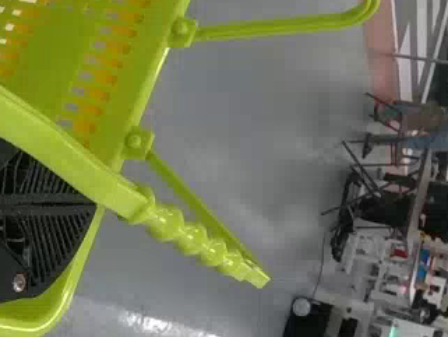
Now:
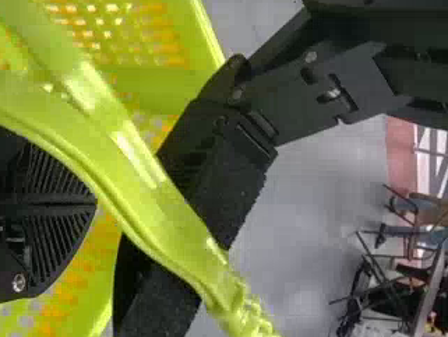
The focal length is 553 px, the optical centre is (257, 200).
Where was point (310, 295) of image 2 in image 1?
[303, 208]
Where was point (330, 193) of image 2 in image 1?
[315, 103]
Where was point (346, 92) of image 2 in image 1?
out of view
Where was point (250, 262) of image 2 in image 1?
[242, 175]
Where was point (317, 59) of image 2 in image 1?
out of view
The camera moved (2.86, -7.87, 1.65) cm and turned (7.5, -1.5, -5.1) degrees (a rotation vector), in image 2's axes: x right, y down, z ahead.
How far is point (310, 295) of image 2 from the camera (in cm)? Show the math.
In image 1: (303, 208)
Lens distortion: small
Without the rotation = (303, 208) rotated by (-7.5, 1.5, 5.1) degrees = (314, 286)
Shift in y = 286 − 295 = -9 px, too small to triangulate
Depth by eye ≈ 403.1 cm
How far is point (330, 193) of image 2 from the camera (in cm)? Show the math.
In image 1: (315, 103)
Lens distortion: small
Without the rotation = (315, 103) rotated by (-7.5, 1.5, 5.1) degrees = (334, 182)
Shift in y = 182 − 193 = -11 px
Pixels from centre = 182 − 200 = -18 px
Depth = (focal length × move down − pixels from centre × move ahead) ÷ shift = (553 × (-7.87) − (-18) × 1.65) ÷ (-11) = (-4352.11 − (-29.7)) ÷ (-11) = -4322.41 ÷ (-11) = 392.9 cm
